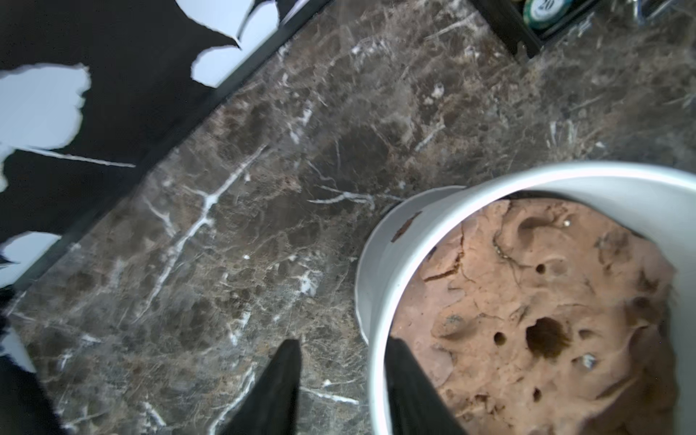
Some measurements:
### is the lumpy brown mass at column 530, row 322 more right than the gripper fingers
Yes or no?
Yes

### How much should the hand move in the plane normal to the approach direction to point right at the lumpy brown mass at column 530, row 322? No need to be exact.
Right by 12 centimeters and down by 4 centimeters

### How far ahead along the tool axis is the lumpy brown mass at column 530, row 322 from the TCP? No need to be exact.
5 centimeters

